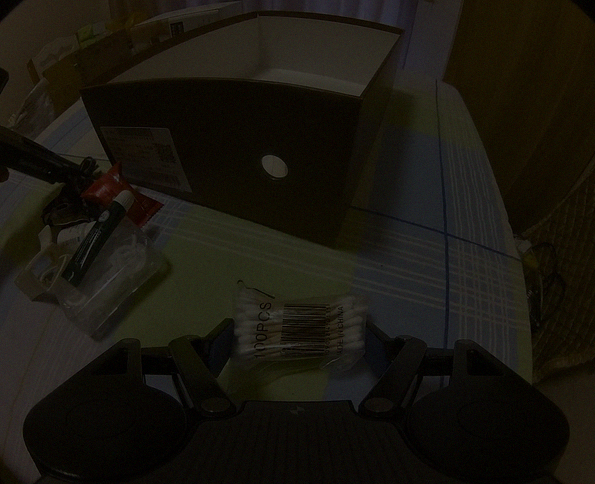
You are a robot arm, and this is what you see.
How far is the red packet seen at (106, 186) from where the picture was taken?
I'd estimate 19.8 cm.
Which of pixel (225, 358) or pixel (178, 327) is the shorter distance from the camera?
Pixel (225, 358) is the nearer one.
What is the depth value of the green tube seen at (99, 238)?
16.0 cm, roughly.
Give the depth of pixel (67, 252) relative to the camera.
17.6 cm or so.
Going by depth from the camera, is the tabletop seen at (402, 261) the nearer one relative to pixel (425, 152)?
Yep
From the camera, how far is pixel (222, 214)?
About 22.6 cm from the camera.
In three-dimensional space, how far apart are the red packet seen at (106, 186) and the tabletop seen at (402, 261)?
roughly 25.6 cm
